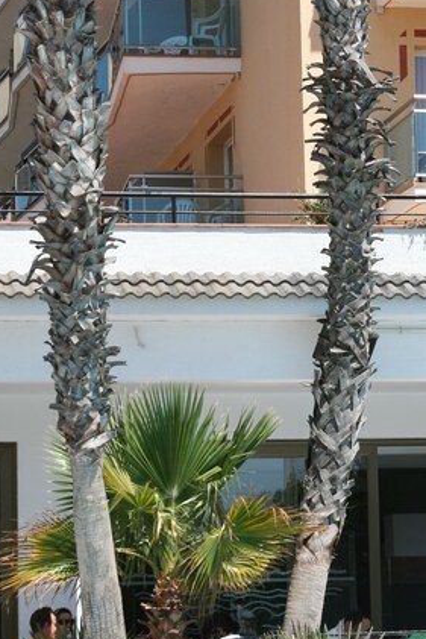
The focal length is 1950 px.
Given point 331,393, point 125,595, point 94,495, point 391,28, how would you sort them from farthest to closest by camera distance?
1. point 391,28
2. point 125,595
3. point 331,393
4. point 94,495

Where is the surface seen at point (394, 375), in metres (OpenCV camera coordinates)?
(1.73, 0.53, 18.49)

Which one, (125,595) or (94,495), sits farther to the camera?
(125,595)

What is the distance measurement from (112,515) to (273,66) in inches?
505

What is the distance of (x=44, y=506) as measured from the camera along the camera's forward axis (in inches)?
797

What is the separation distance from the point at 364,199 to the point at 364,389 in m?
1.54

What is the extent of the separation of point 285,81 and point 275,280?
26.1ft

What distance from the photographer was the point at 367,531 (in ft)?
71.5

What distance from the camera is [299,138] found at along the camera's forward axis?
2492cm

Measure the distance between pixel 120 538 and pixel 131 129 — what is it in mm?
17213

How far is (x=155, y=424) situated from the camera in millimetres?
14244

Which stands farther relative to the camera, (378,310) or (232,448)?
(378,310)

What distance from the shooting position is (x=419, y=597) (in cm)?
2195

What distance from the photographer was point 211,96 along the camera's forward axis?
2893cm

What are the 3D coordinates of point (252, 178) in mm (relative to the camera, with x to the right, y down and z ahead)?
(553, -1979, 27386)

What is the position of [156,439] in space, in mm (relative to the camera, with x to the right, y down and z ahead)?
(-405, 868, 14215)

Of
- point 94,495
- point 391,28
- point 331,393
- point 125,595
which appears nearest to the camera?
point 94,495

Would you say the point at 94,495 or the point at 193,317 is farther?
the point at 193,317

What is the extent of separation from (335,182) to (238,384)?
145 inches

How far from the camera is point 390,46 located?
2540cm

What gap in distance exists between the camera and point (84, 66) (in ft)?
44.8

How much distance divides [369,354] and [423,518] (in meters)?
6.42

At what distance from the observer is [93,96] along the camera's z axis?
1365cm
